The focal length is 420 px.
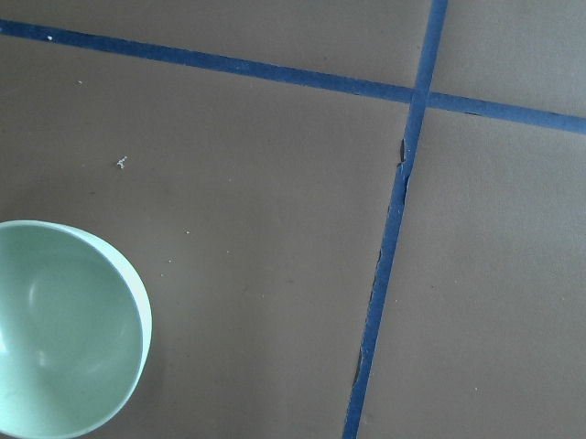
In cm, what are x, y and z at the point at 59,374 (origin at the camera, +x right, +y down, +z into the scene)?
(-15.5, 10.4, 28.0)

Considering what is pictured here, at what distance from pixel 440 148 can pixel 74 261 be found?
252mm

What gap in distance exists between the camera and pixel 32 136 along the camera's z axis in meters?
0.287

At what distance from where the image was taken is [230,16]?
10.73 inches

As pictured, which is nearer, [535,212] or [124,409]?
[535,212]

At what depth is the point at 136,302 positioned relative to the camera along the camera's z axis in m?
0.240

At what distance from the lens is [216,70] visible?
0.277 metres

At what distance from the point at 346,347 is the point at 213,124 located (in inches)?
6.98

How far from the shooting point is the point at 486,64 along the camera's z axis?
270 millimetres

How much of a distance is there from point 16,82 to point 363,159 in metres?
0.238

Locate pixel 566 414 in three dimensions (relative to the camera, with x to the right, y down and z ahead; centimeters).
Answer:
(19.0, 13.7, 29.4)

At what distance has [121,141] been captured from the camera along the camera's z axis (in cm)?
28.4

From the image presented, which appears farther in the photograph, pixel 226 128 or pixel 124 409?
pixel 124 409

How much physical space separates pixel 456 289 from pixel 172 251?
19.5 cm

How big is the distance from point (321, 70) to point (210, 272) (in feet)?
0.505

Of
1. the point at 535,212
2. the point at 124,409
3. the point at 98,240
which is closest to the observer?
the point at 98,240

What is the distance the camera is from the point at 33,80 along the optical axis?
0.926ft

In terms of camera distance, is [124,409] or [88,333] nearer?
[88,333]

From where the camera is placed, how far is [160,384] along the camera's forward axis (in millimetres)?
303

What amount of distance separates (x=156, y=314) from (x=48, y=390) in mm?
80

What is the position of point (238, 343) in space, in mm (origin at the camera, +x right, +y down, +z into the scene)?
(-39, 88, 297)

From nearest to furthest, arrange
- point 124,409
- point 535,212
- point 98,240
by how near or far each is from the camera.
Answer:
1. point 98,240
2. point 535,212
3. point 124,409

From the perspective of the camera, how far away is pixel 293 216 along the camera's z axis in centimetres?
28.5
